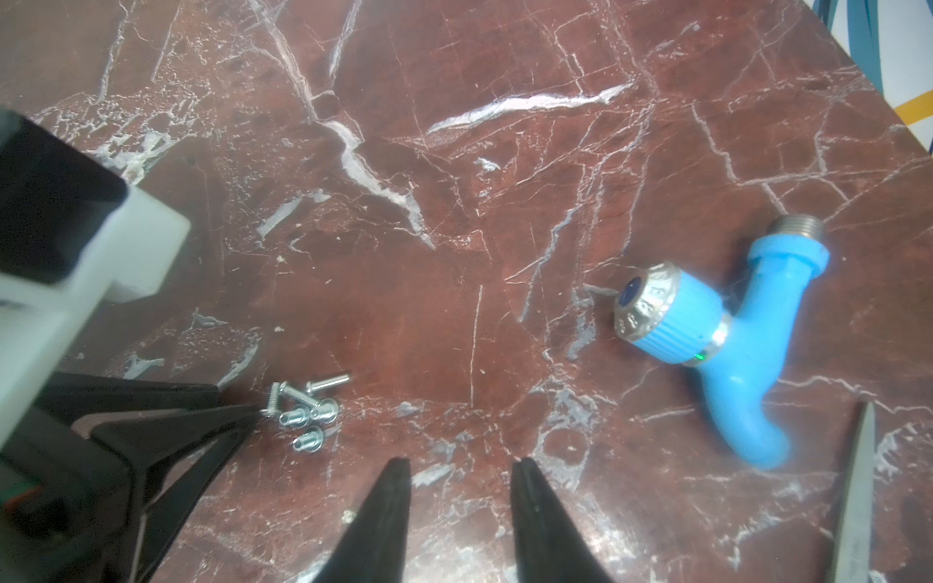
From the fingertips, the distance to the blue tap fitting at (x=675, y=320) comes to eleven centimetres.
